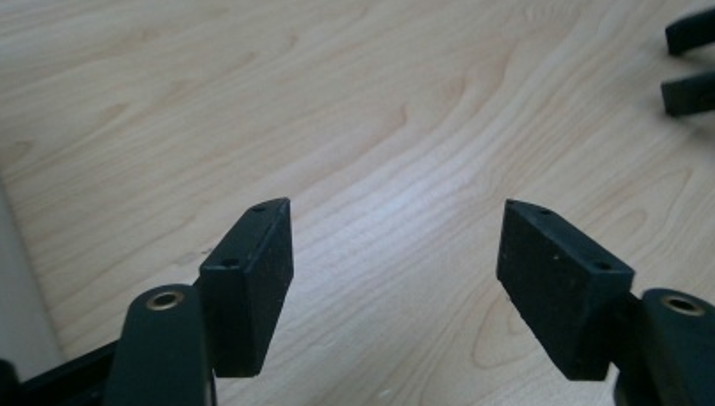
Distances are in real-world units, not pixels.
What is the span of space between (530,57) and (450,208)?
0.474 ft

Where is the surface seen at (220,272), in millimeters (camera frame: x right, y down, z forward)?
(-25, 13, 71)

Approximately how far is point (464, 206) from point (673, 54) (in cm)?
21.8

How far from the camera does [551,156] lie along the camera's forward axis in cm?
21.1

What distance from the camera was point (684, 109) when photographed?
225 mm

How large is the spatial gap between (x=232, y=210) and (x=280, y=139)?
0.050m

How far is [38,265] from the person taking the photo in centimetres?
16.4

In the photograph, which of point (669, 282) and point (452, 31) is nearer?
point (669, 282)

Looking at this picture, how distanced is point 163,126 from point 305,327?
0.139m

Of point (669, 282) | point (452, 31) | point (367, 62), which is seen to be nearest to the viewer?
point (669, 282)

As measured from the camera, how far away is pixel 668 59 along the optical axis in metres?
0.271

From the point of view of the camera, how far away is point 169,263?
0.168m

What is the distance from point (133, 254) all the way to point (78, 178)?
57 mm

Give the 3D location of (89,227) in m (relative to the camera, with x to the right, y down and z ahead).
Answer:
(-0.124, 0.011, 0.175)

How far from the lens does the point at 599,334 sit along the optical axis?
7.1 centimetres

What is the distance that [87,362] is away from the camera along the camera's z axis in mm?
63

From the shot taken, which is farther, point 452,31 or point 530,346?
point 452,31

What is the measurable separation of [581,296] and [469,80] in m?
0.201

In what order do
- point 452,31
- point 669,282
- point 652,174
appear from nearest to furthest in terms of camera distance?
point 669,282, point 652,174, point 452,31

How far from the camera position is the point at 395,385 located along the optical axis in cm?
14.6

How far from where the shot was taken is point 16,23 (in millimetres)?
254

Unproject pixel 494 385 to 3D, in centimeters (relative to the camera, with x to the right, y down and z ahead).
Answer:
(5.3, 7.1, 14.7)

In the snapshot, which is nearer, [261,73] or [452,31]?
[261,73]
